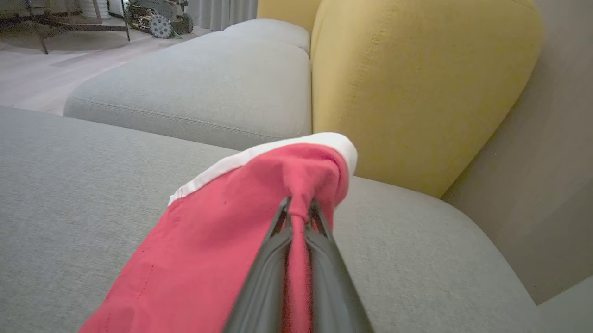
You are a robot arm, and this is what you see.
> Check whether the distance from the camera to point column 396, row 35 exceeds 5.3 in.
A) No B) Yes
B)
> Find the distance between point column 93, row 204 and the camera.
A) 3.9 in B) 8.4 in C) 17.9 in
B)
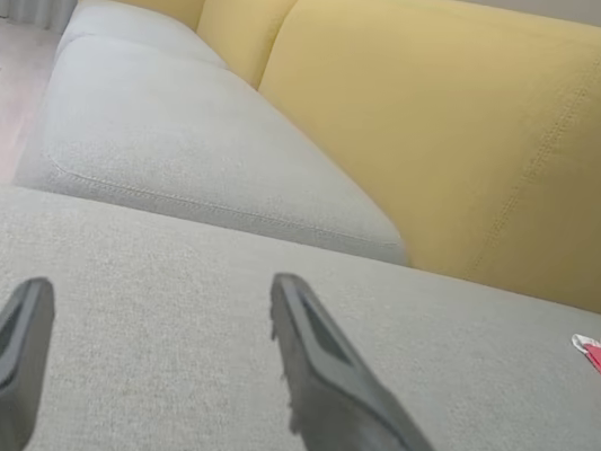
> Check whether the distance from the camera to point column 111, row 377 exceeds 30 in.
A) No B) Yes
A)
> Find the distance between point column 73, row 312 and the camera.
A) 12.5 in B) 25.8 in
A)
